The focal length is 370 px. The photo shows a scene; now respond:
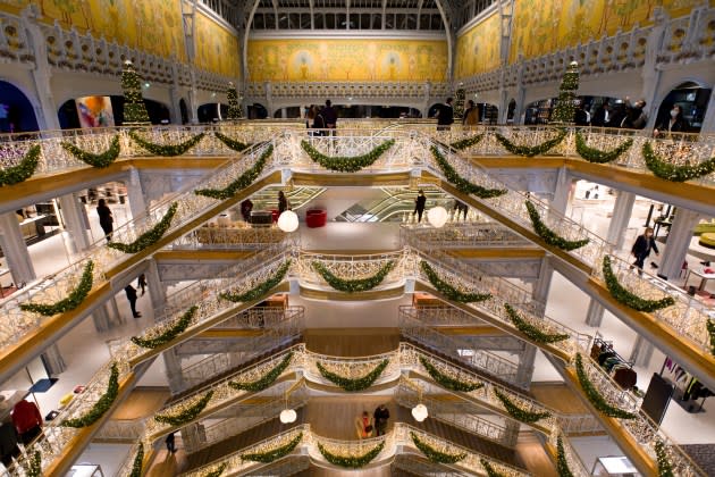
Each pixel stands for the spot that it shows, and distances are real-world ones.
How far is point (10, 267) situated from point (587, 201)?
94.8 feet

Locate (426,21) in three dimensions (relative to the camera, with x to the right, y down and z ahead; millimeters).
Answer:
(6081, -19248, 32688)

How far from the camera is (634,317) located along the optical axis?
8273 mm

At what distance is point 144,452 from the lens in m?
11.4

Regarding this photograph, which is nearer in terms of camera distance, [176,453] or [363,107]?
[176,453]

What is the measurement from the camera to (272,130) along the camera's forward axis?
12508 mm

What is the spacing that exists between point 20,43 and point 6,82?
1842 millimetres

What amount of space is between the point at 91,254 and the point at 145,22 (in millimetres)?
14211

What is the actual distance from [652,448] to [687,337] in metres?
2.80

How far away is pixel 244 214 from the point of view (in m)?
15.9

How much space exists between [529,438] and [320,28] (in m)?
33.0

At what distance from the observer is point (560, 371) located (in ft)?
38.5

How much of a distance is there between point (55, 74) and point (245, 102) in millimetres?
21464

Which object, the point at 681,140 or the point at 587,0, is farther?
the point at 587,0

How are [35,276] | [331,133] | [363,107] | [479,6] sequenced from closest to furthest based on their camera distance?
[331,133] → [35,276] → [479,6] → [363,107]

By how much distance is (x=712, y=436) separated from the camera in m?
10.6

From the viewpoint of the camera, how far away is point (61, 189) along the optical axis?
373 inches

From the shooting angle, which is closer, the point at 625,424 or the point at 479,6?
the point at 625,424

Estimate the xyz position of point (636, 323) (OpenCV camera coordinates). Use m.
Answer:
(6.24, 1.89, 8.27)

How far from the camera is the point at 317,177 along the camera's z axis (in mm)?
10625

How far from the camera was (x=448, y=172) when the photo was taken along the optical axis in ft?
32.8

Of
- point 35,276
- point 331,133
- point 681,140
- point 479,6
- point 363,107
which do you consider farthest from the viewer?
point 363,107

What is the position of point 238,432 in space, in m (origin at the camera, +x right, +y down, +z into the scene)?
(-4.56, 7.44, 14.20)
